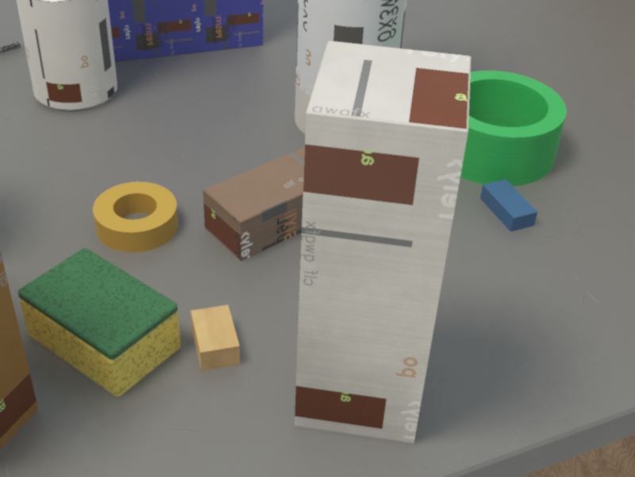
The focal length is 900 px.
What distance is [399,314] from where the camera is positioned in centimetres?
47.1

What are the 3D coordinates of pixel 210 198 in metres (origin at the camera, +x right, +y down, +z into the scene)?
(-0.077, -0.029, 0.653)

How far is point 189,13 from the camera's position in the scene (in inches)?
33.89

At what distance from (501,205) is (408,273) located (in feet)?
0.88

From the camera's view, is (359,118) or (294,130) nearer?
(359,118)

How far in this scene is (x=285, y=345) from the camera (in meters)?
0.59

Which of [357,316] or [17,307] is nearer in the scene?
[357,316]

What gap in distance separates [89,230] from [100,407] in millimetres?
172

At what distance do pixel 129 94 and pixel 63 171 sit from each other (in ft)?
0.42

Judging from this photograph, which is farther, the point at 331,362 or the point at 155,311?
the point at 155,311

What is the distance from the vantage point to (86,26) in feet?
2.47

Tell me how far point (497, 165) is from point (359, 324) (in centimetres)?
29.3

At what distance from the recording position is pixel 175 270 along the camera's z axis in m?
0.64

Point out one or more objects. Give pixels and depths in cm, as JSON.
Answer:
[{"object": "block", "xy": [215, 338], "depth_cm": 57.2}, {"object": "box", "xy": [375, 233], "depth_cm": 43.9}]

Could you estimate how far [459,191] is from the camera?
732 mm

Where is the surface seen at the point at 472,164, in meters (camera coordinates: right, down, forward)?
(0.126, -0.060, 0.733)

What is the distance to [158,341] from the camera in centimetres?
56.1

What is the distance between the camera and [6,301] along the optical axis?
48.1 centimetres
